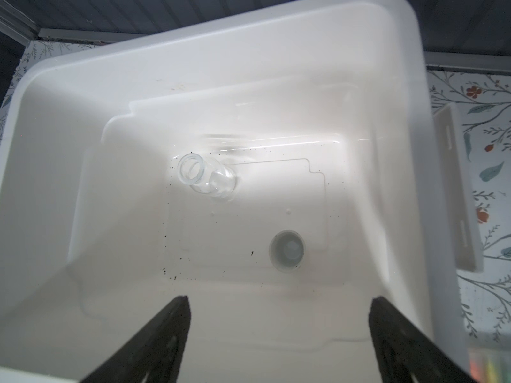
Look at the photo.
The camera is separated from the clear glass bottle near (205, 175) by 0.246 meters.
